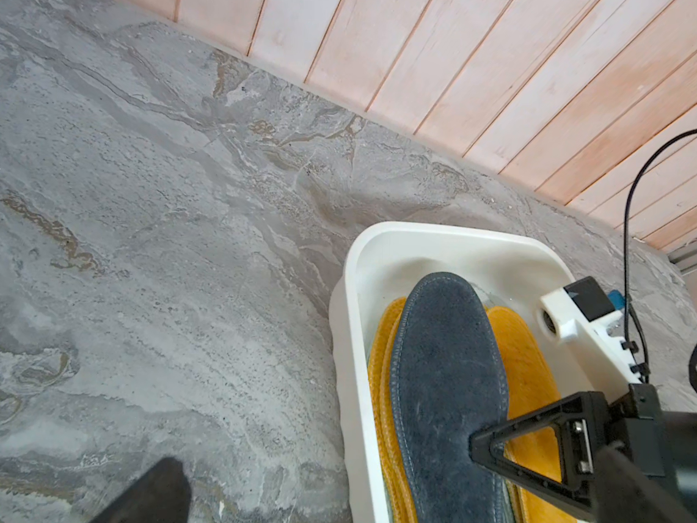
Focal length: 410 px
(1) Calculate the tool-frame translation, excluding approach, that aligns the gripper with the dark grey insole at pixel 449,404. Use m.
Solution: Go 0.041 m right and 0.136 m down.
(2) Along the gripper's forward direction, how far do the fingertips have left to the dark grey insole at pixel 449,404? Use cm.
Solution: Roughly 14.3 cm ahead of the tips.
